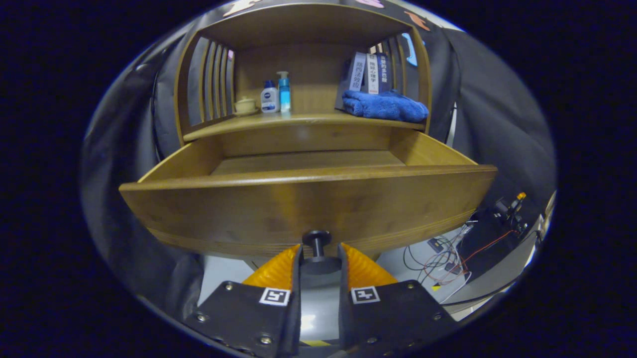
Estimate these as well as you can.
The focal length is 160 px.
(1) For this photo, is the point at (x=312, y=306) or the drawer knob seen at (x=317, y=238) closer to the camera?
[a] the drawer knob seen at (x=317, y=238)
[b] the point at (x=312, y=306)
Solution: [a] the drawer knob seen at (x=317, y=238)
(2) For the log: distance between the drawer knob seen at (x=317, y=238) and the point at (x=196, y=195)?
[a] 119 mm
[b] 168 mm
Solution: [a] 119 mm
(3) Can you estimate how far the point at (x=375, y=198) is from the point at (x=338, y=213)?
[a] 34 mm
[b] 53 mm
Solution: [a] 34 mm
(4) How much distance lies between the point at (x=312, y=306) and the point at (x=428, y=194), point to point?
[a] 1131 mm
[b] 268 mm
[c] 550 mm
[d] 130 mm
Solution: [c] 550 mm
